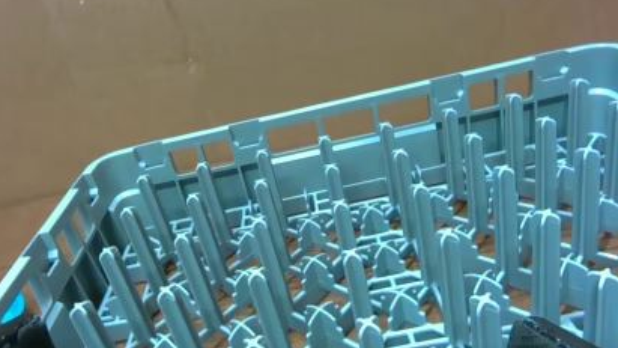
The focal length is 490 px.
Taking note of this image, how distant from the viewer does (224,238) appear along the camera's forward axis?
1.501 feet

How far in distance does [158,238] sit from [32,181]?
0.318 metres

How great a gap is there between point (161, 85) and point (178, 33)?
68mm

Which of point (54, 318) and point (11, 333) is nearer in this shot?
point (11, 333)

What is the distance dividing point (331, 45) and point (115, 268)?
0.358 m

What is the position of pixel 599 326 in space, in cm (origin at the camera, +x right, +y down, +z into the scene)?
(14.7, 7.7, 25.9)

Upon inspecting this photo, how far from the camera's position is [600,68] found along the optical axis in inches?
17.36

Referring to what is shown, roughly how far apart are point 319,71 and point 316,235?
23.5 cm

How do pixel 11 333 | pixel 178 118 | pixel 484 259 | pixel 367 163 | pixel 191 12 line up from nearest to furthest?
pixel 11 333
pixel 484 259
pixel 367 163
pixel 191 12
pixel 178 118

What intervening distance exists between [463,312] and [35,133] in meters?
0.571

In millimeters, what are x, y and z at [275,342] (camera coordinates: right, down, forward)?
(-20, 100, 291)

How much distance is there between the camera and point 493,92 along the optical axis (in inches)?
19.40

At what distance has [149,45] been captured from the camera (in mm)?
568

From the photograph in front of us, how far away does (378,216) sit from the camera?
0.440 m

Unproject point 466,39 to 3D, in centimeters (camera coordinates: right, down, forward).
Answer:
(18.2, -15.5, 57.3)

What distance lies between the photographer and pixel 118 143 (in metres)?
0.626

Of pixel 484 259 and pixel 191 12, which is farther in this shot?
pixel 191 12

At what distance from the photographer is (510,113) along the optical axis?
1.422 feet

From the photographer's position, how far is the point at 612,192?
1.328 ft

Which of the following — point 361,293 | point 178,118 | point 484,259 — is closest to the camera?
point 361,293

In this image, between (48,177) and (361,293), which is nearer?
(361,293)

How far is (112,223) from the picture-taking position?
16.94 inches

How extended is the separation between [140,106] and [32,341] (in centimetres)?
55.3
